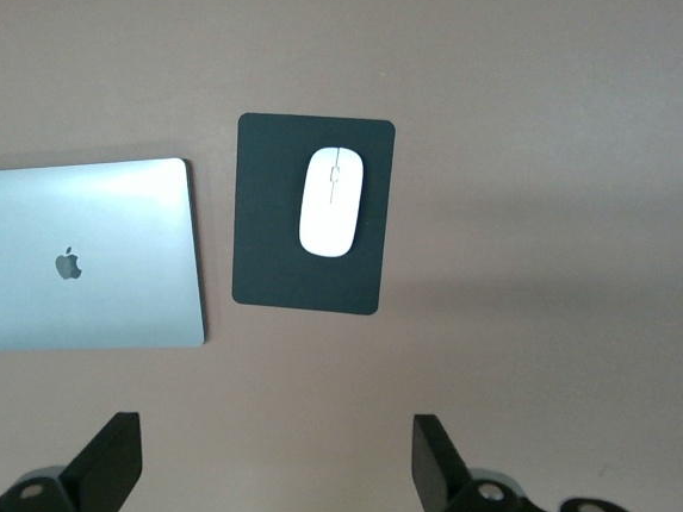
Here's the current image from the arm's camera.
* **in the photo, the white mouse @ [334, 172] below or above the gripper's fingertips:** above
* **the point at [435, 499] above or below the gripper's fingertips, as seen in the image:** below
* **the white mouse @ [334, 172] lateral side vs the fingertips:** right
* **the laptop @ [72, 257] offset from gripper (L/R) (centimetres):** 25.6 left
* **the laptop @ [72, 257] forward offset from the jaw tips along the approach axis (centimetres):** 36.4
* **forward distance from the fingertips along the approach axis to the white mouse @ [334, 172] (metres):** 0.317
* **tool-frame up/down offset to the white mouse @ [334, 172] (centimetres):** 12.8 up
